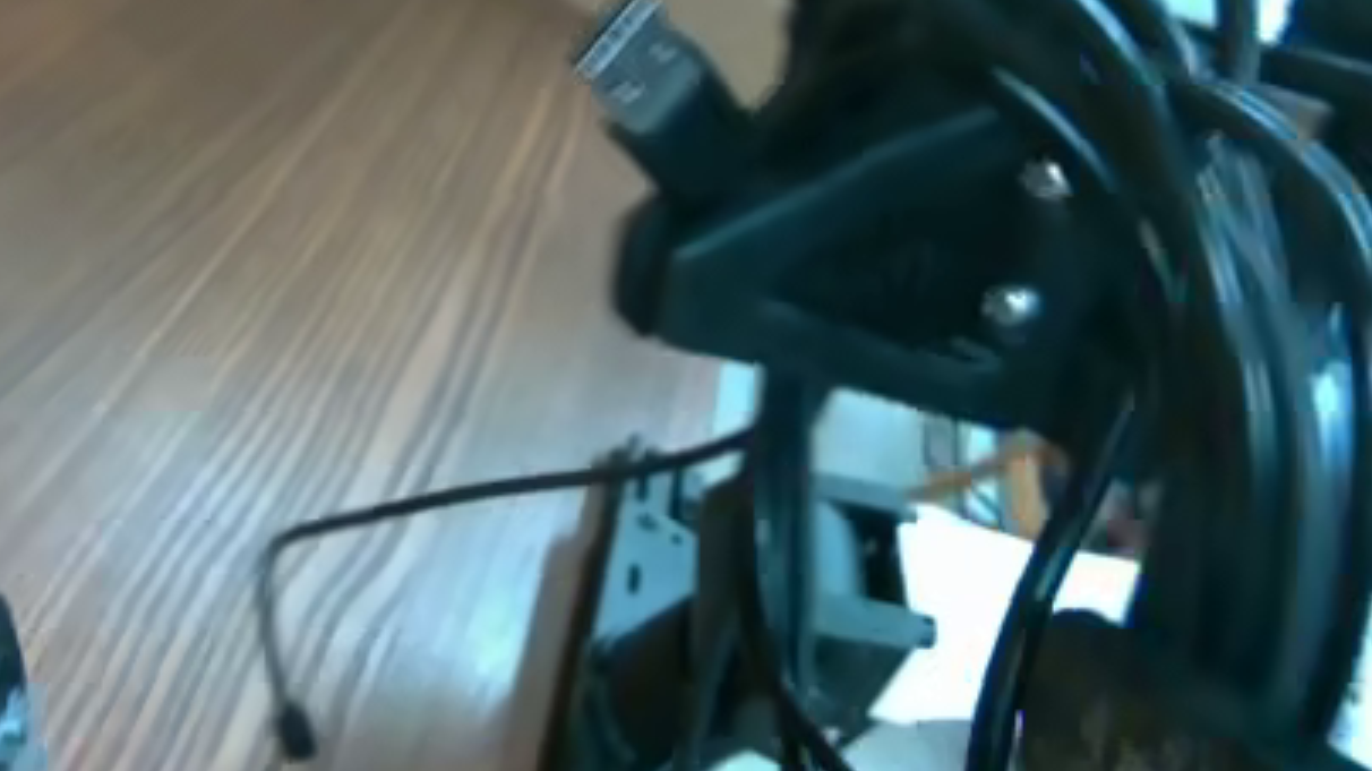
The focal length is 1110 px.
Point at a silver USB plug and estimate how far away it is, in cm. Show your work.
Position in the image: (640, 59)
Endpoints: (601, 21), (735, 189)
Size in the image = sqrt((735 - 601)^2 + (189 - 21)^2) = 215 px
Physical size: about 3.0 cm
Depth = focal length * physical size / size in the image = 1110 * 3.0 / 215 = 15.5 cm
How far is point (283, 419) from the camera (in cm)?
48.8
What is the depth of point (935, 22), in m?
0.16
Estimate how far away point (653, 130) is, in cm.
15.0
